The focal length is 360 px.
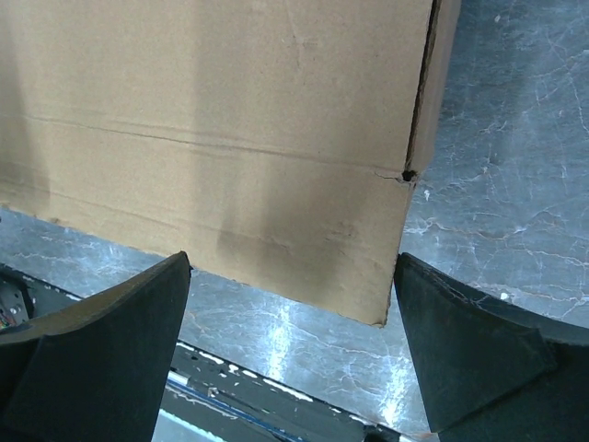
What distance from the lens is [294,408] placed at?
1.076 feet

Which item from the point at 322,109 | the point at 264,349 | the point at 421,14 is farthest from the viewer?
the point at 264,349

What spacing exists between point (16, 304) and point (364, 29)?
0.510 meters

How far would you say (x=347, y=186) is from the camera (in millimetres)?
130

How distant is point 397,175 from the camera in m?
0.122

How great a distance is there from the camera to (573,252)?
0.194 meters

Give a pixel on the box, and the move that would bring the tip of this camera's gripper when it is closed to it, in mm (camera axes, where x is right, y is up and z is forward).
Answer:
(231, 121), offset (-23, 57, -6)

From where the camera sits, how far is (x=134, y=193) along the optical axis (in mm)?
176

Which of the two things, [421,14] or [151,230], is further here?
[151,230]

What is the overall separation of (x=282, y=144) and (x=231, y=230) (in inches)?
1.80

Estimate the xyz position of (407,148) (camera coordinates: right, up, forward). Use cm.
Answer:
(3.8, 2.5, 12.0)

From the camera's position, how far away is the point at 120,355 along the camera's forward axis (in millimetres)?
91

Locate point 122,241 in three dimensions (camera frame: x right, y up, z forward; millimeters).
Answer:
(-89, -10, 186)

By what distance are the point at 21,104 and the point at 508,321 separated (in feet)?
0.799

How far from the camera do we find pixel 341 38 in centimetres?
11.8

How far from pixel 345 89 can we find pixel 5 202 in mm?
227

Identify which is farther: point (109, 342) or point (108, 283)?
point (108, 283)

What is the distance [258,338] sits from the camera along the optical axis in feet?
1.019
